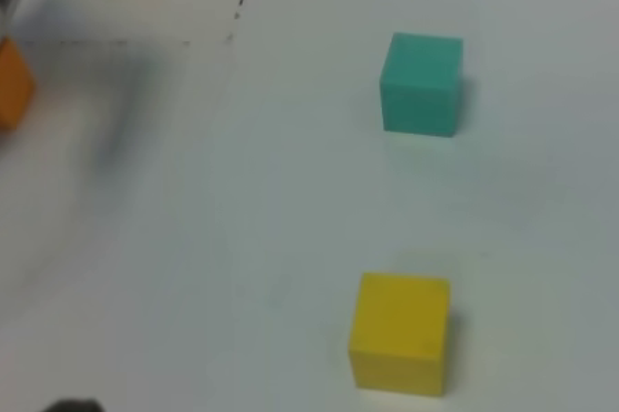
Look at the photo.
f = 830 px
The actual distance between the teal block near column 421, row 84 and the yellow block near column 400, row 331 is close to 139 millimetres.
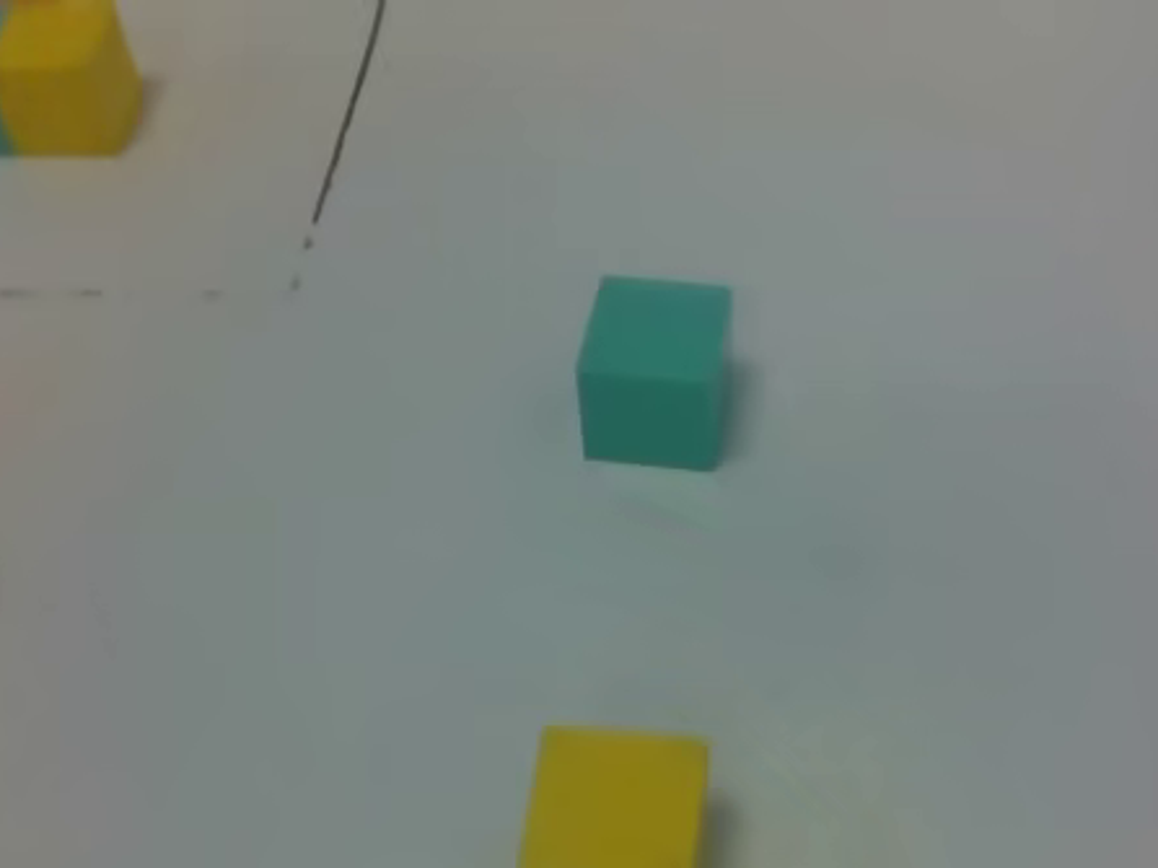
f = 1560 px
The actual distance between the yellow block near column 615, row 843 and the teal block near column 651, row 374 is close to 141 millimetres.
